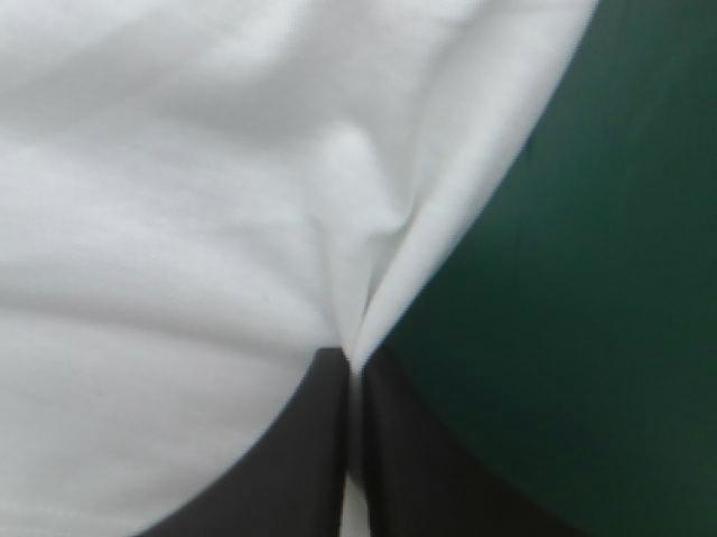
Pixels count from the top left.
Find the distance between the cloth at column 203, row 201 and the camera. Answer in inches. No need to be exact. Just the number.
5
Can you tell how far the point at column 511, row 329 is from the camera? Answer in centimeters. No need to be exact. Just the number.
13
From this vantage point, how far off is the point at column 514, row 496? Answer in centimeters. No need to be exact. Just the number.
7
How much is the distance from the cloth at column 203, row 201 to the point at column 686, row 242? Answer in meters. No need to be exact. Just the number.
0.10
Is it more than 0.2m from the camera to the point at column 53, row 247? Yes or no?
No.
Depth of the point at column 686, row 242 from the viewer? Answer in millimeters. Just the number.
120
